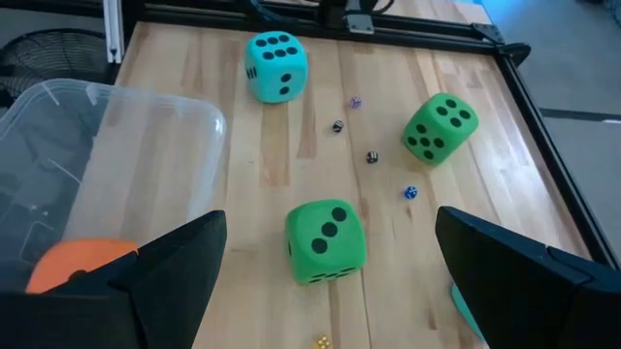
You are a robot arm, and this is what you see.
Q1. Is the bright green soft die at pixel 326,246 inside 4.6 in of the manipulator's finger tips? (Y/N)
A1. N.

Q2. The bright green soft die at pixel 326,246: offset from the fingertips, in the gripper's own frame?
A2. 0.3 in to the right / 5.3 in down / 7.4 in forward.

